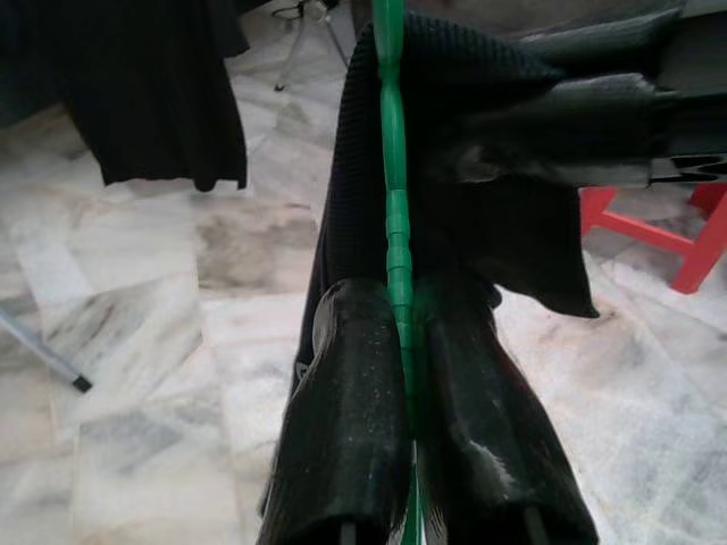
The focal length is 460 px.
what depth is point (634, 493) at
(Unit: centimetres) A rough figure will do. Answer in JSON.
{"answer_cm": 84}

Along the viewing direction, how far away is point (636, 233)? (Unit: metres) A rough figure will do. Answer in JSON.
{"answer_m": 1.07}

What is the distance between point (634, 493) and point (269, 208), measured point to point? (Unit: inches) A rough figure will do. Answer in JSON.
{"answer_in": 40}

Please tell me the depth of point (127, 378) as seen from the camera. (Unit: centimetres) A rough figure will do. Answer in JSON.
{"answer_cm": 94}

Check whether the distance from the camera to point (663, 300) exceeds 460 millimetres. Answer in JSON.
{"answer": true}

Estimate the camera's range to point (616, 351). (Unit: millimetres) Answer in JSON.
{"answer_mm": 1015}

